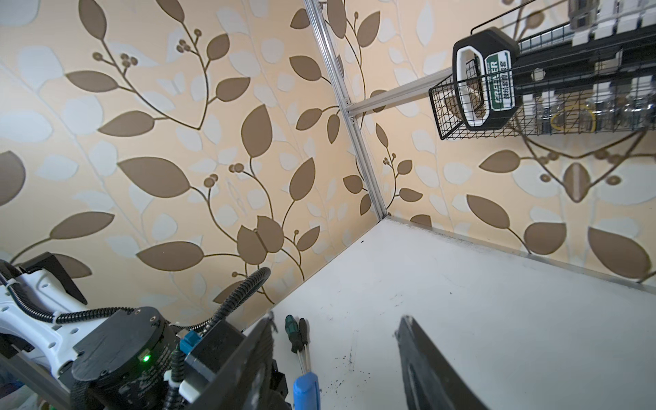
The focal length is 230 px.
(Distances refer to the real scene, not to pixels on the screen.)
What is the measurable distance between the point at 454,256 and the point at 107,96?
94.2 centimetres

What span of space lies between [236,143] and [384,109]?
0.47m

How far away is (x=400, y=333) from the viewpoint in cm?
9.1

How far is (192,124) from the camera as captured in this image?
632mm

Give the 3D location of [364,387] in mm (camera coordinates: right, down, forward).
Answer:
(53, 333, 433)

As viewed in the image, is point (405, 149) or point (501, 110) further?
point (405, 149)

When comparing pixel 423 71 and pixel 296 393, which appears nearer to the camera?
pixel 296 393

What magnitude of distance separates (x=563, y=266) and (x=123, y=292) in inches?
41.42

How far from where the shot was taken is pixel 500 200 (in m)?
0.56

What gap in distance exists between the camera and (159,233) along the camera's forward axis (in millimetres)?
623

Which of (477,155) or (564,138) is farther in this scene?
(477,155)

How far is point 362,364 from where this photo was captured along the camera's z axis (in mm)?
469

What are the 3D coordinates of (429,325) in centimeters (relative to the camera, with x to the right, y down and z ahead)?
(19.6, 25.0, 48.4)

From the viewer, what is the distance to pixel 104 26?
526mm

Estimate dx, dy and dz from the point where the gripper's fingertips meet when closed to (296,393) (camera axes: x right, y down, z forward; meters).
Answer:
(-0.022, 0.054, 0.037)

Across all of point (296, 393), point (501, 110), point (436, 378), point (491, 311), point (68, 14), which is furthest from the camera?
point (68, 14)

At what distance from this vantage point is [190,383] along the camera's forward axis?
0.15 metres

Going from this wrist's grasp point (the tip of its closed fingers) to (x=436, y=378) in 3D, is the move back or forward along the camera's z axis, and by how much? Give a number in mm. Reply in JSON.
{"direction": "back", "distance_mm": 32}

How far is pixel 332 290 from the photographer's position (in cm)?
68.8

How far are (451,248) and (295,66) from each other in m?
0.72

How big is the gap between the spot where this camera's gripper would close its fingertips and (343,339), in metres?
0.51

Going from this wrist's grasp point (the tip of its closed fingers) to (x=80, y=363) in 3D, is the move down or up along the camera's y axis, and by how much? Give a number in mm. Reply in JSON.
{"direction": "down", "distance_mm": 66}

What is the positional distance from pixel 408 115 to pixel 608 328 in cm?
55.9

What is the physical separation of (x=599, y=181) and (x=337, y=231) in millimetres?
701

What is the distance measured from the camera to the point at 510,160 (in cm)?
49.7

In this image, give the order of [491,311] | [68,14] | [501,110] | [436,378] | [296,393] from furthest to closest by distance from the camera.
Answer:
[68,14], [491,311], [501,110], [296,393], [436,378]

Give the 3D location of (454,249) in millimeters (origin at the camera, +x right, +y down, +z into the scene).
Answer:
(330, 133, 642)
